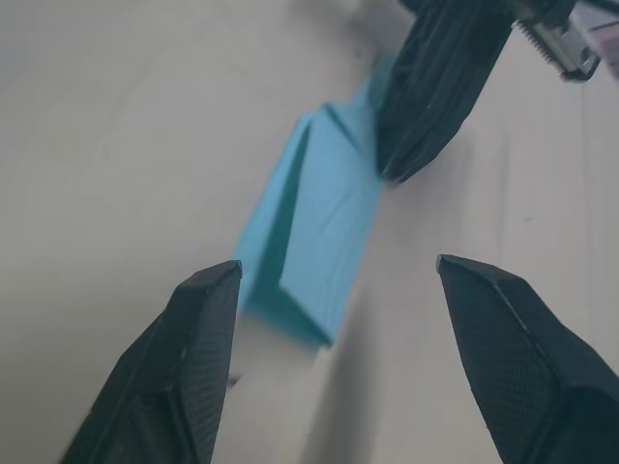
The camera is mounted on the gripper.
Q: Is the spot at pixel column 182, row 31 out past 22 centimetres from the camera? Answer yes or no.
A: no
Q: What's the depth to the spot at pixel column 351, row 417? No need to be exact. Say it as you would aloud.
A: twelve centimetres
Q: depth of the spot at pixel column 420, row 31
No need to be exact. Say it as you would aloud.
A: fourteen centimetres
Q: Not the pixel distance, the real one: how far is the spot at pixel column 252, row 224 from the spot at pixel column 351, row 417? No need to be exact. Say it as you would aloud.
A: seven centimetres
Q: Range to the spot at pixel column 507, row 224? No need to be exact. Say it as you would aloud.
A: twenty-two centimetres
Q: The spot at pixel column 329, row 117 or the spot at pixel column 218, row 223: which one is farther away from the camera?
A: the spot at pixel column 329, row 117
